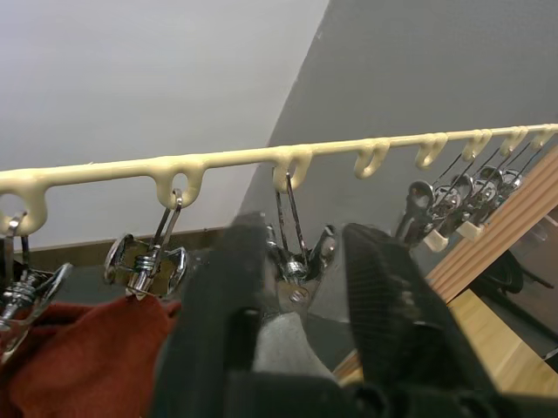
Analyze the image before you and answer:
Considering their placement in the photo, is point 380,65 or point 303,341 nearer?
point 303,341

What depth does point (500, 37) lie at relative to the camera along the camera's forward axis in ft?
1.891

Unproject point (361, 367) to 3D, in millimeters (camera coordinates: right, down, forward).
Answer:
(19, 37, 77)

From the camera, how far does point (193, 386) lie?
0.055m

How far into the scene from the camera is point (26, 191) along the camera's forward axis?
0.338ft

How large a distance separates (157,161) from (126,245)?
2.12 inches

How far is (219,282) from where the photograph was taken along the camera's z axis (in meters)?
0.073

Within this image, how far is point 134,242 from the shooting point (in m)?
0.155

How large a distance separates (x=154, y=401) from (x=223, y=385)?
0.037 ft

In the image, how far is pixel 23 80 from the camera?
0.595 m

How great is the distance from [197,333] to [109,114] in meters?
0.761

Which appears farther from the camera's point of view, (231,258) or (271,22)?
(271,22)

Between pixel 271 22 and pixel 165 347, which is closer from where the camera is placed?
pixel 165 347

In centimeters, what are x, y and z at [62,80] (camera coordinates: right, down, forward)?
(-39.8, -23.0, 62.7)

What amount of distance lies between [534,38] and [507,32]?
1.66 inches

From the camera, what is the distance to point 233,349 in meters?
0.062

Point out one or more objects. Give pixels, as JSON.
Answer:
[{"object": "metal clip", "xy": [296, 261]}]

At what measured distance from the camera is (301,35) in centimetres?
85.7
